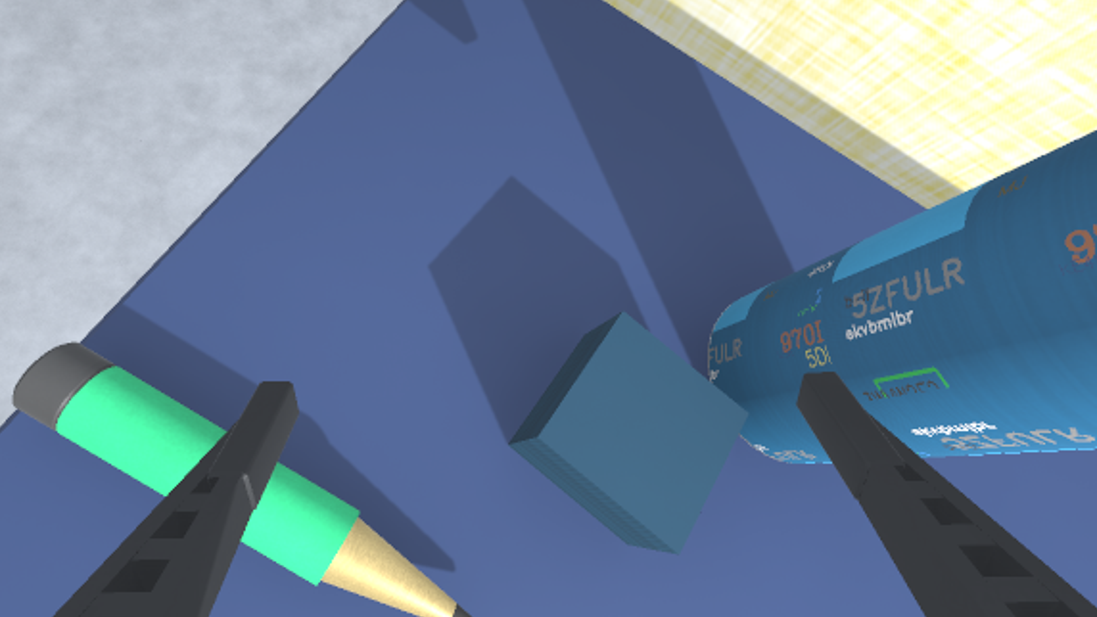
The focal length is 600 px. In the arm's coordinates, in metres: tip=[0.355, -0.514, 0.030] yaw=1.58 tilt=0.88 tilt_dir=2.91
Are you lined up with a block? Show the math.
Block: at (631, 434)
Where the gripper would land if lowered vertically: (484, 421)
Gap right in the picture ≈ 0.031 m
Gap up in the picture ≈ -0.005 m
Picture right, in the arm's axes = (cos(yaw), sin(yaw)) = (cos(1.58), sin(1.58)) = (-0.009, 1.000)
Picture up, in the arm's axes = (-sin(yaw), cos(yaw)) = (-1.000, -0.009)
Move = gap right · picture right + gap up · picture up = 0.031 · (-0.009, 1.000) + (-0.005) · (-1.000, -0.009) = (0.005, 0.031) m
Target = tip + move = (0.355, -0.514) + (0.005, 0.031) = (0.360, -0.483) m
Distance to move = √(0.005² + 0.031²) = 0.031 m
Lined up (within 0.02 m)? 0.031 ≥ 0.02, so no
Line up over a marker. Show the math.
Marker: at (183, 437)
Where the gripper would land if lowered vertically: (484, 421)
Gap right in the picture ≈ -0.069 m
Gap up in the picture ≈ -0.005 m
Picture right, in the arm's axes = (cos(yaw), sin(yaw)) = (cos(1.58), sin(1.58)) = (-0.009, 1.000)
Picture up, in the arm's axes = (-sin(yaw), cos(yaw)) = (-1.000, -0.009)
Move = gap right · picture right + gap up · picture up = -0.069 · (-0.009, 1.000) + (-0.005) · (-1.000, -0.009) = (0.006, -0.069) m
Target = tip + move = (0.355, -0.514) + (0.006, -0.069) = (0.361, -0.583) m
Distance to move = √(0.006² + (-0.069)²) = 0.069 m
Lined up before the move (within 0.02 m)? 0.069 ≥ 0.02, so no
